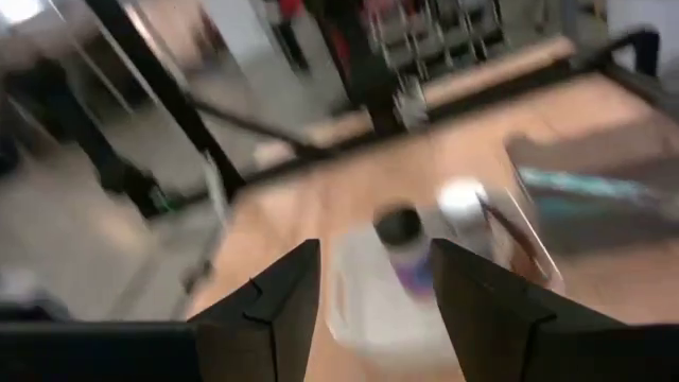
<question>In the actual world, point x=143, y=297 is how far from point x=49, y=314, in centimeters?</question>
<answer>~103.5 centimeters.</answer>
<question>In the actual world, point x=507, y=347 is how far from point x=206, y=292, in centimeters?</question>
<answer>~56.8 centimeters.</answer>
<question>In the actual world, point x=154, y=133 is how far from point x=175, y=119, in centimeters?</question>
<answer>~512.4 centimeters.</answer>
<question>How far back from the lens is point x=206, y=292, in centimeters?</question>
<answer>~55.7 centimeters.</answer>
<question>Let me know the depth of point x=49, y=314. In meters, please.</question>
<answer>~1.185 meters.</answer>
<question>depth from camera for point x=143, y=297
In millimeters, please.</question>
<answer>~2163 millimeters.</answer>
